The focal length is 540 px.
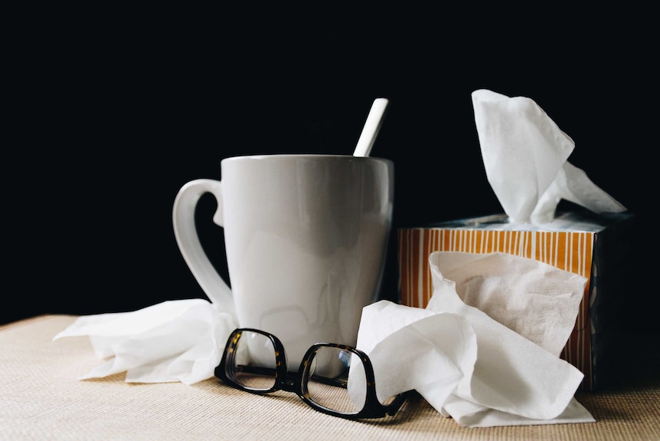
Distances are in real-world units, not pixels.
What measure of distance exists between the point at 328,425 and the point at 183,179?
474 millimetres

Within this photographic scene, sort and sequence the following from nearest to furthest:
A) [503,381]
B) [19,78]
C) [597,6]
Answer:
1. [503,381]
2. [597,6]
3. [19,78]

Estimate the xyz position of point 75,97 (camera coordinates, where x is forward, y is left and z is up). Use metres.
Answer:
(0.77, 0.36, 0.17)

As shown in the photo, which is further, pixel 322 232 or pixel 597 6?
pixel 597 6

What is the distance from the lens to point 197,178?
2.55 feet

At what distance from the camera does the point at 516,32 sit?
66 cm

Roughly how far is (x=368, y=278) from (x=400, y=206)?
218 millimetres

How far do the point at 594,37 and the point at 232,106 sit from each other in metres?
0.46

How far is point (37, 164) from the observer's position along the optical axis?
30.7 inches

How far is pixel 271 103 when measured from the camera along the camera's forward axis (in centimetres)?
74

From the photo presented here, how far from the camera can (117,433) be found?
15.1 inches

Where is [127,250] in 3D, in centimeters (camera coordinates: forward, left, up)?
(79, 30, -4)

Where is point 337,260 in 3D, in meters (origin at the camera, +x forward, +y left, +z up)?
(0.50, -0.01, -0.04)

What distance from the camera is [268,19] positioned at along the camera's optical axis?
2.38 feet

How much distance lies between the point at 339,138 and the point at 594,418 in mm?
442

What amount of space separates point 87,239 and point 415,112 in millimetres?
505

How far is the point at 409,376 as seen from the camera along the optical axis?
434 millimetres

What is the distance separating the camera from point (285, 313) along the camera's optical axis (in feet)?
1.67

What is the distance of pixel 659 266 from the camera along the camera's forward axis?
2.20ft

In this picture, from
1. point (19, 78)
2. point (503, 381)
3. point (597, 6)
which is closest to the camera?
point (503, 381)

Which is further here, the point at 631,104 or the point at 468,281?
the point at 631,104

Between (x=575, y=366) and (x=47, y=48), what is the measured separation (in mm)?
770

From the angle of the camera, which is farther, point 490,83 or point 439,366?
point 490,83
